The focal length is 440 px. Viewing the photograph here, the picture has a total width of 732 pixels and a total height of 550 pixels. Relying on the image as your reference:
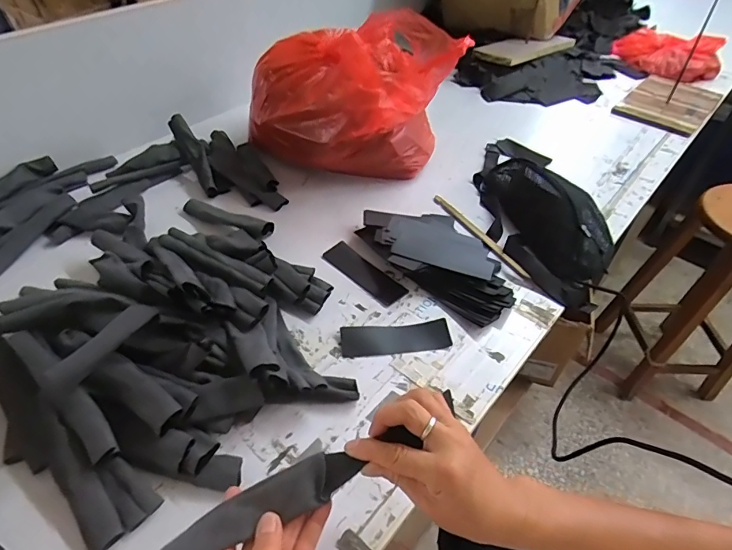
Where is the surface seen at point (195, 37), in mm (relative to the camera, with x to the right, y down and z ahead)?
(-465, -647, 1210)

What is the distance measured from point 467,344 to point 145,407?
40.4 centimetres

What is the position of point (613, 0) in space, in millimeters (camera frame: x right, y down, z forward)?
(859, -949, 1538)

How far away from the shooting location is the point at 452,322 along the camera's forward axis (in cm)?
63.7

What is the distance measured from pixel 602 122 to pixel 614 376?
2.863ft

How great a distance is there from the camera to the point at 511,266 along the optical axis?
0.72 m

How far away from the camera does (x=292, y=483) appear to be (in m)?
0.36

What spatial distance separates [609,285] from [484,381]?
5.531 ft

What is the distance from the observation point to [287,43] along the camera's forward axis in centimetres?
82.2

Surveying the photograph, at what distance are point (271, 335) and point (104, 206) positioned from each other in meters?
0.43

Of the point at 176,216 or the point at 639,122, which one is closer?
the point at 176,216

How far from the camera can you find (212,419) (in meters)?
0.49

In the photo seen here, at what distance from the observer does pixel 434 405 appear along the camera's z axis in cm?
36.8

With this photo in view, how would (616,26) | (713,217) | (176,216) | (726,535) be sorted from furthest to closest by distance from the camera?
(616,26) → (713,217) → (176,216) → (726,535)

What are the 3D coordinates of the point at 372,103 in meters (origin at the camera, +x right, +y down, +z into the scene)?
(0.010, -0.280, 0.727)

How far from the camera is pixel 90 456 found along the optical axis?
45.2cm

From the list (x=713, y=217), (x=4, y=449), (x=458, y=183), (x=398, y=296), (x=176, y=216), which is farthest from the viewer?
(x=713, y=217)

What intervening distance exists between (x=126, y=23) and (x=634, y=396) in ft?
5.94

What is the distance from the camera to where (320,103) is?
2.362ft

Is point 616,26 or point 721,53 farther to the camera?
point 616,26

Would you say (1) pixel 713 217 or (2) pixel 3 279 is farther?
(1) pixel 713 217

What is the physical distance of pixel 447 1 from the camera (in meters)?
1.31

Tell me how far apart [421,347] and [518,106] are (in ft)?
2.75
